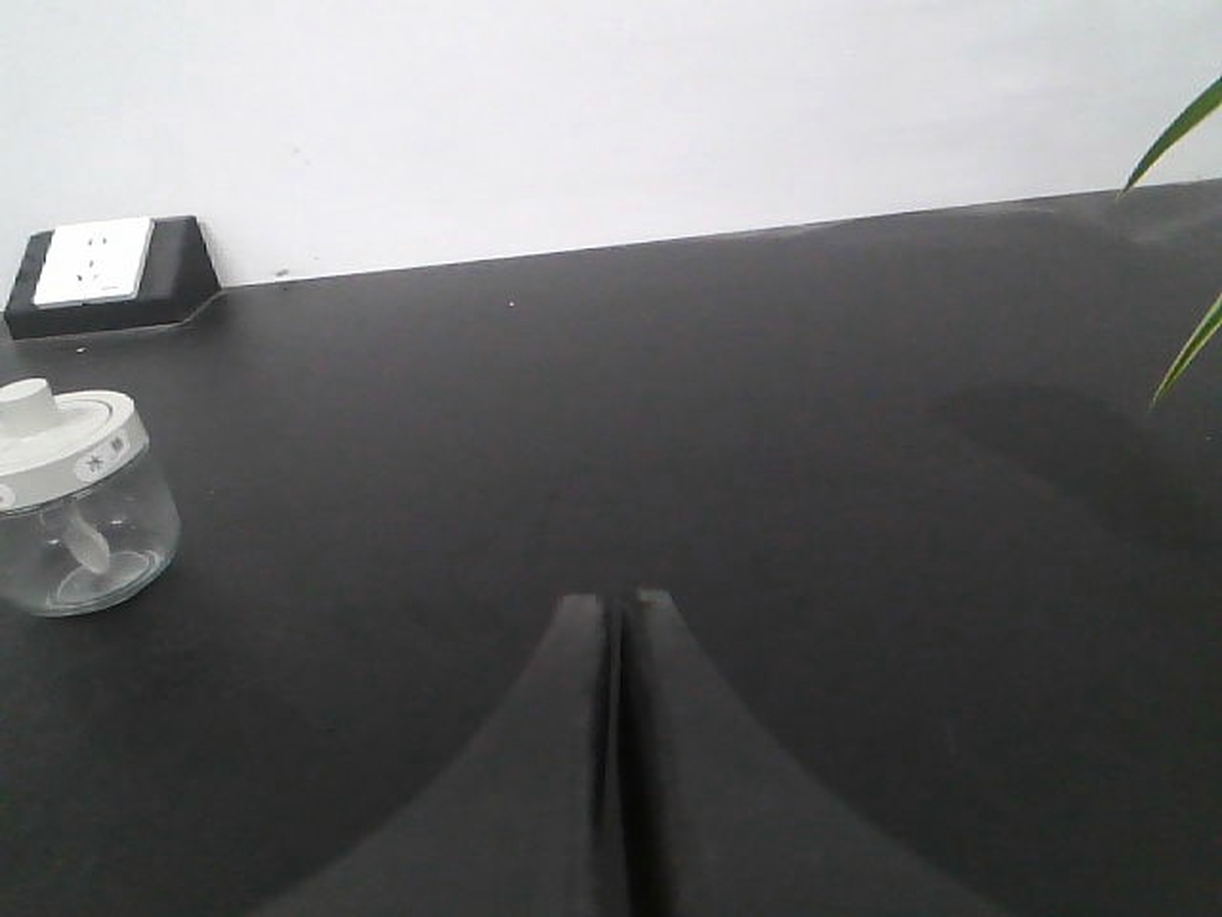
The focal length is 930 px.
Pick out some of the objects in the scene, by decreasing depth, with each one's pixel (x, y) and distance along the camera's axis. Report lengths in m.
1. black power strip: [178, 277]; 0.795 m
2. green plant: [1209, 100]; 0.489 m
3. glass jar: [88, 516]; 0.401 m

